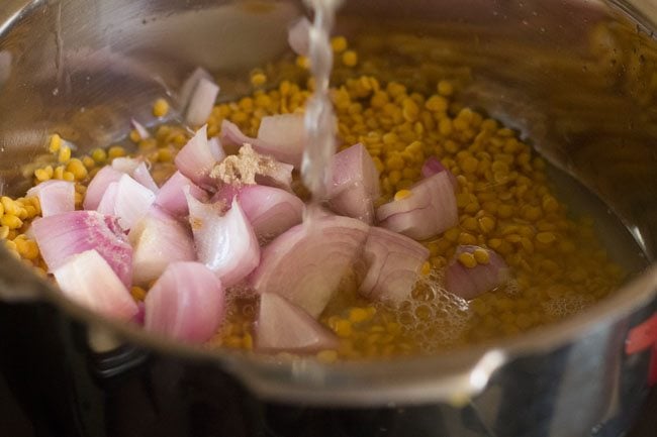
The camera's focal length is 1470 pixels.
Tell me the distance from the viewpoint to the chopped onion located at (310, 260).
0.397 m from the camera.
